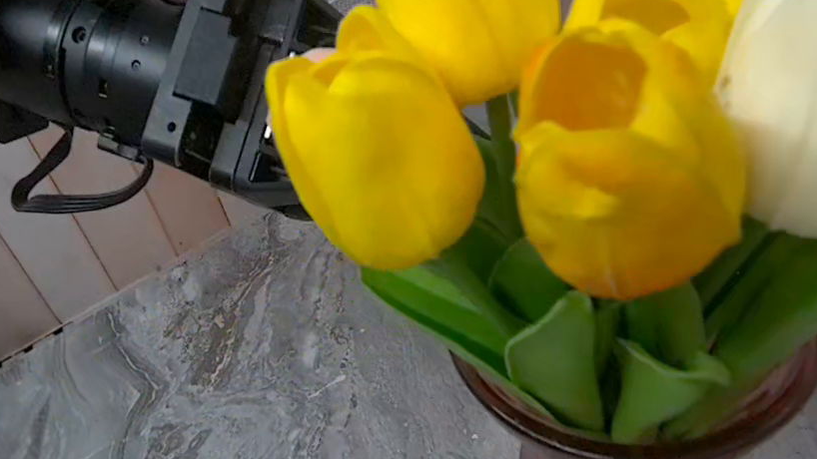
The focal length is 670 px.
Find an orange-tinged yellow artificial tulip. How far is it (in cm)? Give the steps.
Location: (379, 152)
Opposite edges: (317, 62), (443, 249)
Apparent size = √((443 - 317)² + (249 - 62)²) = 225 px
True size ≈ 3.9 cm
Distance from the camera = focal length × true size / apparent size = 670 × 3.9 / 225 = 11.6 cm
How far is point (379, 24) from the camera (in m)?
0.12
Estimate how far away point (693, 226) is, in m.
0.09
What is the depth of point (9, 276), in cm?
65.6
